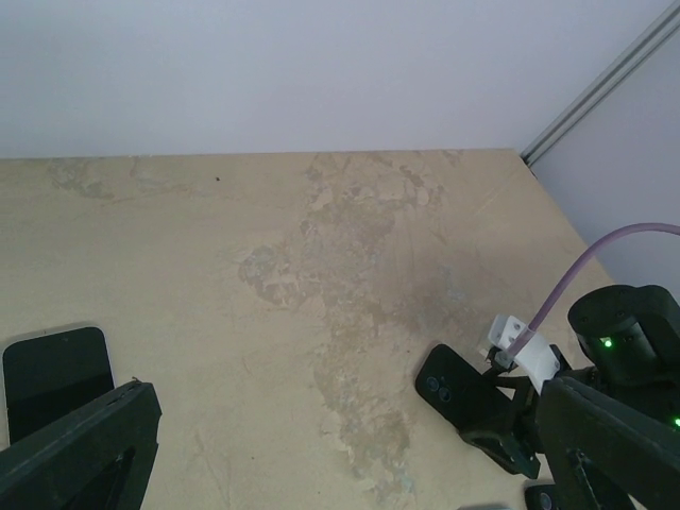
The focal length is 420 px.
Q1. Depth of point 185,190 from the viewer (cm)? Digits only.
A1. 47.7

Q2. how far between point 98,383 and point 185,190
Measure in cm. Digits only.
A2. 23.0

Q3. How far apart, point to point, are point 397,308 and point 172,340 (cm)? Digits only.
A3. 26.0

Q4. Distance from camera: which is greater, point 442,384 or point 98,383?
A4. point 442,384

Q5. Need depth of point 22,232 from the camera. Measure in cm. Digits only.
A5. 37.9

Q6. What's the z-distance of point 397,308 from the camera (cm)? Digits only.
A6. 51.1

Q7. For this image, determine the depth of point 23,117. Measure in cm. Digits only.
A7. 38.2

